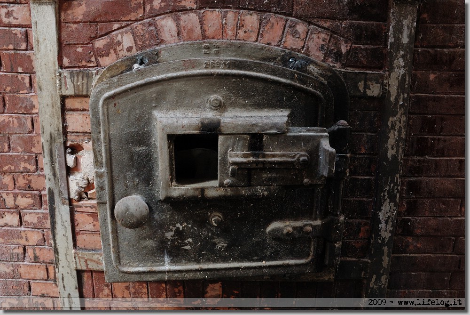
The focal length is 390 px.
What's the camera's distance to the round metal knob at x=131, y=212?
112.7 cm or so.
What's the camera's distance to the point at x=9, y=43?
123.0 cm or so.
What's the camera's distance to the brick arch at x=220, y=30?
118.3 cm or so.
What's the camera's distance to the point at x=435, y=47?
123.6 cm or so.
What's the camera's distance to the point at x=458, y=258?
139.8 cm or so.
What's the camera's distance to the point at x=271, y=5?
118.1 cm or so.
